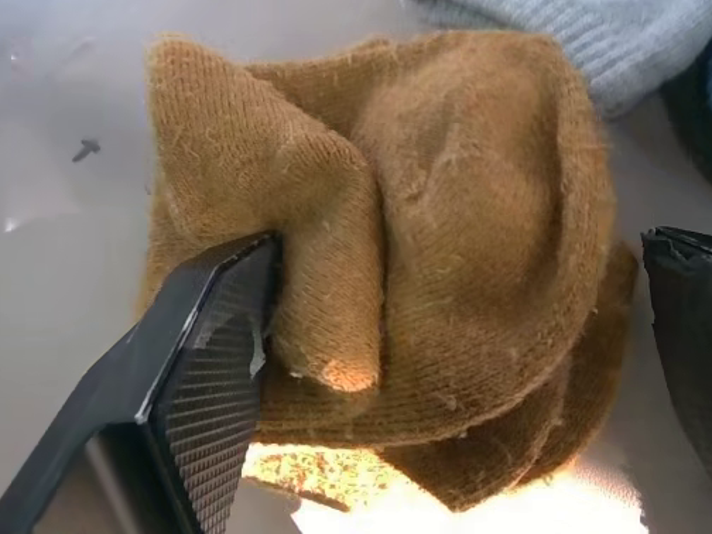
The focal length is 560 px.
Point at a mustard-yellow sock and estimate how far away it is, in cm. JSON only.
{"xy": [432, 239], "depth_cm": 8.0}
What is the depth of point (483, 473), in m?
0.08
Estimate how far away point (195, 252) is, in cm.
10.1
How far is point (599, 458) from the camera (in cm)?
9.3
